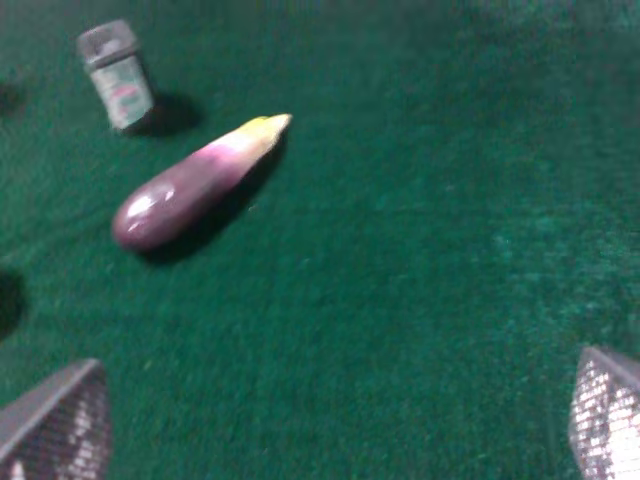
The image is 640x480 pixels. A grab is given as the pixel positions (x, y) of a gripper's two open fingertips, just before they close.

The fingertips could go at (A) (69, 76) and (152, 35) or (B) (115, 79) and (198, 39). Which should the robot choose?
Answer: A

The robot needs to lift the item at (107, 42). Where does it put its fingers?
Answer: [[82, 83], [154, 53]]

